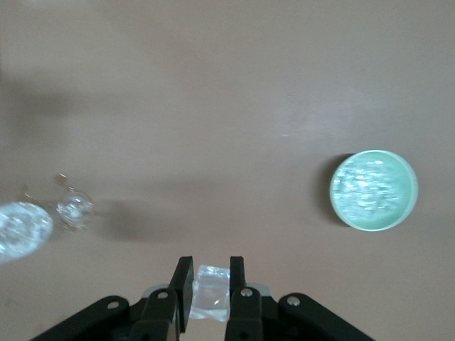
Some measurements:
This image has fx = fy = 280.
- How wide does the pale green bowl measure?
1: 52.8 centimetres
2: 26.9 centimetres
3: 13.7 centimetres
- 3
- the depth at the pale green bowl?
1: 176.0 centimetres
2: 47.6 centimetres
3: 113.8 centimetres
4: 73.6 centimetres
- 2
